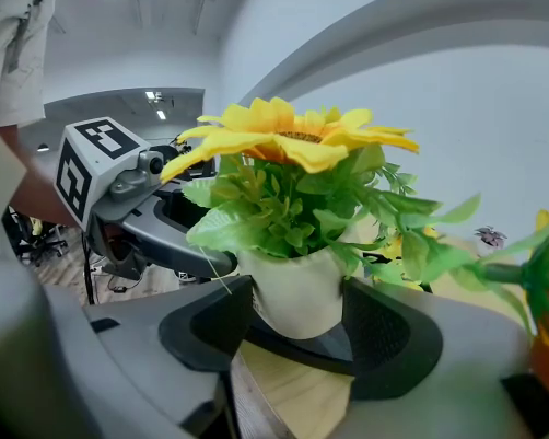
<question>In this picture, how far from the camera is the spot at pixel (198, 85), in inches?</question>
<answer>83.1 inches</answer>
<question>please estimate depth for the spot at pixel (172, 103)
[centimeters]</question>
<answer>410.5 centimeters</answer>
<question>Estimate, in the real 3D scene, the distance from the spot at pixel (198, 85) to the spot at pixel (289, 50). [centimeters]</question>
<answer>241.6 centimeters</answer>
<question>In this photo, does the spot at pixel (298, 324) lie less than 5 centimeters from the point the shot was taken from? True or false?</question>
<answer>False</answer>
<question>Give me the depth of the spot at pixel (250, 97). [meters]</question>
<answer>1.208 meters</answer>
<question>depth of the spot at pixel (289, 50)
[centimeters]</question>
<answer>58.2 centimeters</answer>
